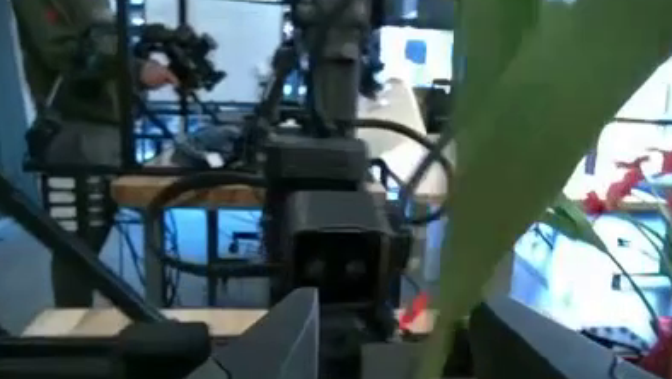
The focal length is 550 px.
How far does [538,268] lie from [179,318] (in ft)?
10.265

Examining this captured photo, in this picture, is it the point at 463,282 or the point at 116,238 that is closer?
the point at 463,282

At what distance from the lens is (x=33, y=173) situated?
1.653 meters

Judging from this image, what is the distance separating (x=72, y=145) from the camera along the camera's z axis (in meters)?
1.656

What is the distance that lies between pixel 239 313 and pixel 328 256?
51.7 cm

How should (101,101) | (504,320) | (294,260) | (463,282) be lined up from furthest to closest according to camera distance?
(101,101) → (294,260) → (463,282) → (504,320)

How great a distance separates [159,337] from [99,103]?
1592 millimetres

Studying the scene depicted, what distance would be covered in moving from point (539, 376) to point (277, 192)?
0.238 m

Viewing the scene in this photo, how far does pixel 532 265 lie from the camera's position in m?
3.484

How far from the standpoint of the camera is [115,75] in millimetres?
1657

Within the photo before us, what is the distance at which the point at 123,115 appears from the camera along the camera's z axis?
165.7cm

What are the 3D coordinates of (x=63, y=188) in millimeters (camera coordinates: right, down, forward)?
(-799, 0, 1658)

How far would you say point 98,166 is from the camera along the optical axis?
1660 millimetres

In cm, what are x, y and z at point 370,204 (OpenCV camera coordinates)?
(1.7, 0.7, 26.1)

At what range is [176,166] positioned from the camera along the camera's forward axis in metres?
1.725

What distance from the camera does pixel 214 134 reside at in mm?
1758

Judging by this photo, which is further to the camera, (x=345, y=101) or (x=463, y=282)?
(x=345, y=101)

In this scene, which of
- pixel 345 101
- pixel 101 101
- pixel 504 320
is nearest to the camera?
pixel 504 320

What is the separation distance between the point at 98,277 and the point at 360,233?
0.377 meters

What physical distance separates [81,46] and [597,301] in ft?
8.899

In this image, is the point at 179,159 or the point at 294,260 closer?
the point at 294,260

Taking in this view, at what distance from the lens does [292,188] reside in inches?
11.85

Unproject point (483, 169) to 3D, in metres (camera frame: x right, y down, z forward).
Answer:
(0.028, -0.004, 0.103)
